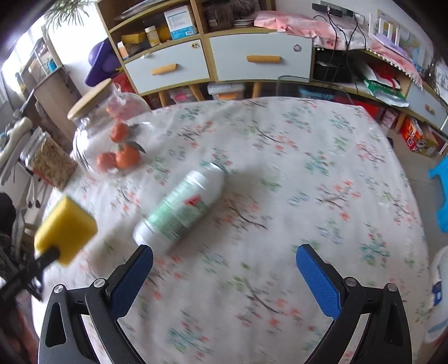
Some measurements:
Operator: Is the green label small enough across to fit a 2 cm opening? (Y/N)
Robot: N
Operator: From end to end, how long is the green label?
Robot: 5.5 cm
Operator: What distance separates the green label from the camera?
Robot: 15.3 cm
